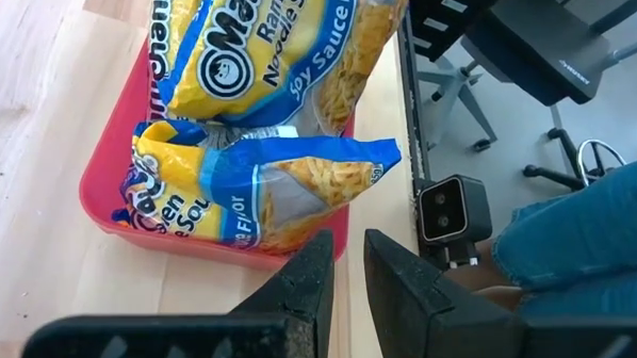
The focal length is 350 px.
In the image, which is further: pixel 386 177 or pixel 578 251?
pixel 578 251

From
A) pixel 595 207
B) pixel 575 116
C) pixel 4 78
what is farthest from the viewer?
pixel 575 116

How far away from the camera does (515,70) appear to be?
3.718 feet

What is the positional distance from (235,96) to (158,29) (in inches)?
2.53

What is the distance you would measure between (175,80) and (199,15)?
0.091 feet

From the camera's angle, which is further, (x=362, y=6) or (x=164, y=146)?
(x=362, y=6)

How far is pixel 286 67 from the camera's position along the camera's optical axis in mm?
162

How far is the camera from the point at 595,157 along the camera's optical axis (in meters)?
1.80

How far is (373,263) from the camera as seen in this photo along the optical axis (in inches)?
3.57

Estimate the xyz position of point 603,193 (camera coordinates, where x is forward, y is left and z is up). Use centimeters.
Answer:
(60.0, -50.1, -2.5)

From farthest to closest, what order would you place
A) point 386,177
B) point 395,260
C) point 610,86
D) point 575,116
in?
point 610,86, point 575,116, point 386,177, point 395,260

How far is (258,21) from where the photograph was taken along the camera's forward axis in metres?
0.15

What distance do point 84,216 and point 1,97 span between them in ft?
0.29

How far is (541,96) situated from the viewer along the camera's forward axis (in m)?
1.14

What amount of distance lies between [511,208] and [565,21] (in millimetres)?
793

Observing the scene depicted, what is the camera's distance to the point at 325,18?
0.556 ft

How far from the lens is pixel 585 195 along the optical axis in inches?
25.17

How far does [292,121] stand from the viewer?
17.2 centimetres

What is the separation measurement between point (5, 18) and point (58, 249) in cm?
15.8

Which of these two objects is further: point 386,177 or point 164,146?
point 386,177

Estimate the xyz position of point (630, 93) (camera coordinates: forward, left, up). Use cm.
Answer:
(251.0, -228.0, 62.8)

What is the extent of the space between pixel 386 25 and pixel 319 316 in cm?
17.7

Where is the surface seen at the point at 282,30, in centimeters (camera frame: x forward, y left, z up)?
(15.7, 1.6, 6.7)
